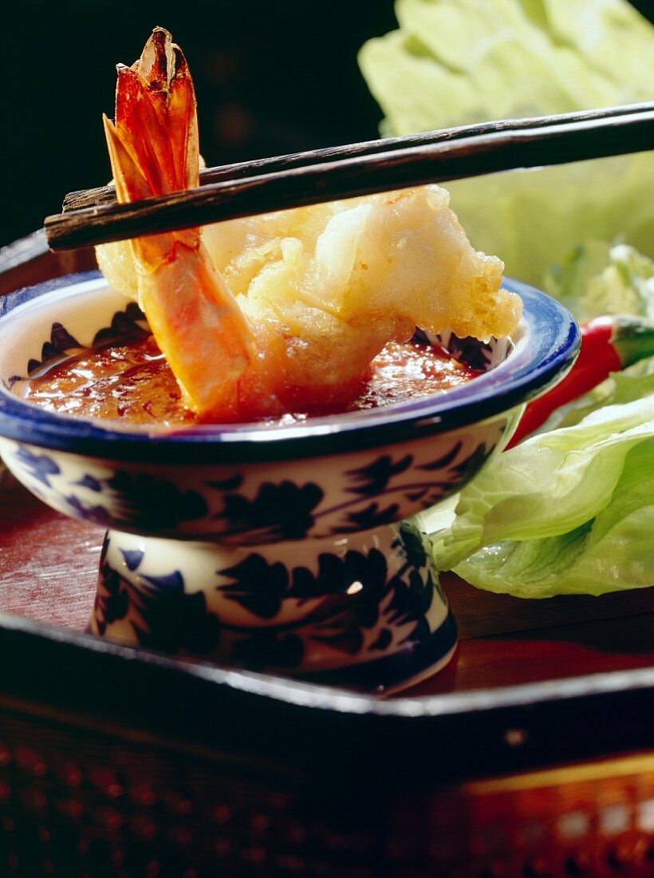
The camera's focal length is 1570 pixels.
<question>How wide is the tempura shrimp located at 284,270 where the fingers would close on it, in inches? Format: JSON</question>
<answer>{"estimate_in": 1.5}</answer>
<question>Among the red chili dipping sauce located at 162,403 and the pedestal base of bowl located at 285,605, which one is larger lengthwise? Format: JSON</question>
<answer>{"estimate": "red chili dipping sauce"}</answer>
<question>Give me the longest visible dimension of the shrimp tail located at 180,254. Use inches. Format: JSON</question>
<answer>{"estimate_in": 2.4}</answer>
